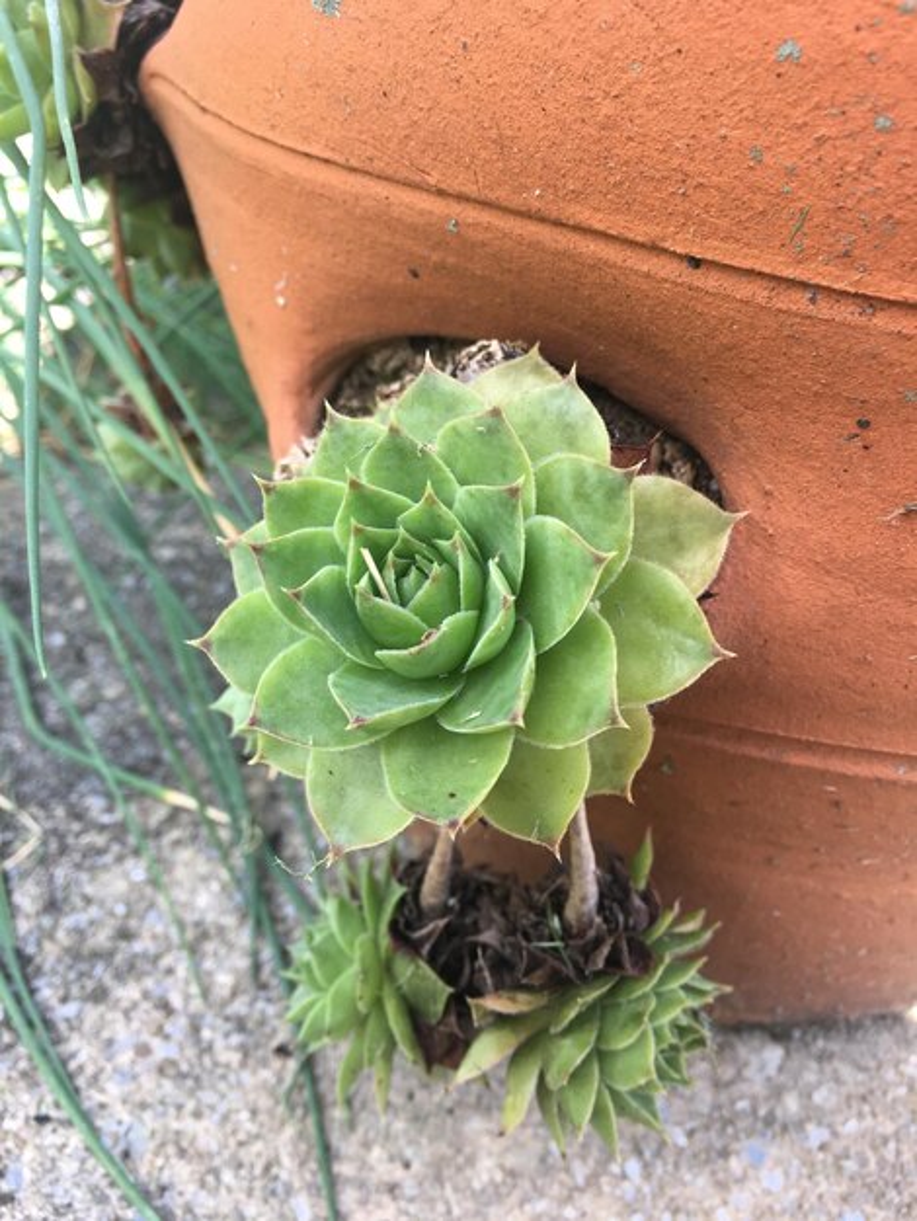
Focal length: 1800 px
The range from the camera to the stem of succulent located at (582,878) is 33 centimetres.
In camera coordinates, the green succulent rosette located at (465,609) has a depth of 29 centimetres.
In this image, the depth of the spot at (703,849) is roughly 36 centimetres.
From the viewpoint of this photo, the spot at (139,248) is 44 centimetres away.
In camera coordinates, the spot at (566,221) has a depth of 30 centimetres.
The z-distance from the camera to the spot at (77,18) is 37 centimetres.
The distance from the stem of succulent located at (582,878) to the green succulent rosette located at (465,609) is 7 centimetres.
